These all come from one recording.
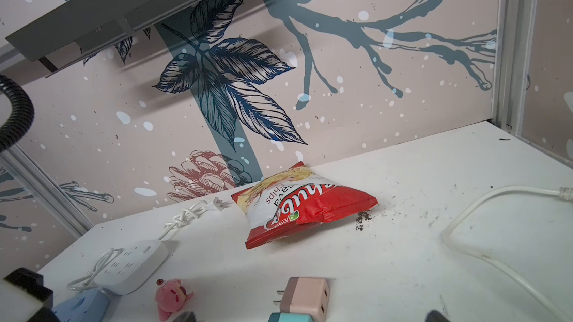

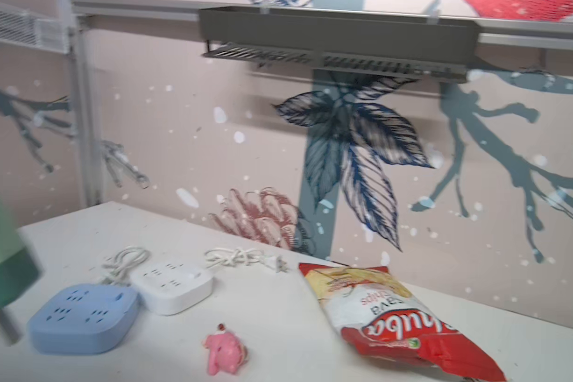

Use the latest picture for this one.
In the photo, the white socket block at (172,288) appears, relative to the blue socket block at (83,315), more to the right.
